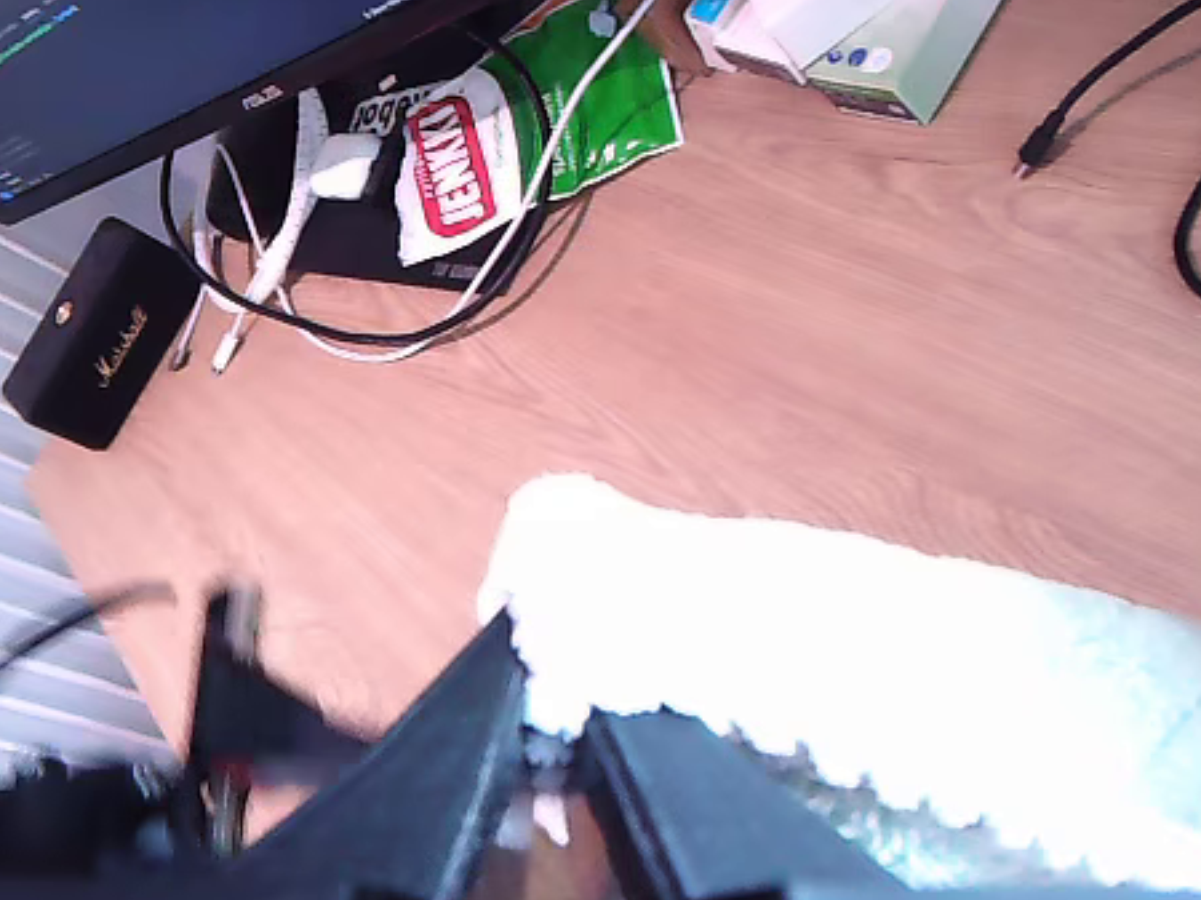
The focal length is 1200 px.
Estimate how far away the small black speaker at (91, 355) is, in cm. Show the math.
Real size: about 15.8 cm
Edge pixels: (47, 430), (159, 242)
Size in the image = sqrt((159 - 47)^2 + (430 - 242)^2) = 219 px
Distance = focal length * real size / size in the image = 1200 * 15.8 / 219 = 86.6 cm
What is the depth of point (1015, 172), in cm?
47.1
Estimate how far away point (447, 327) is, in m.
0.66
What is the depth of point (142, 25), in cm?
63.4
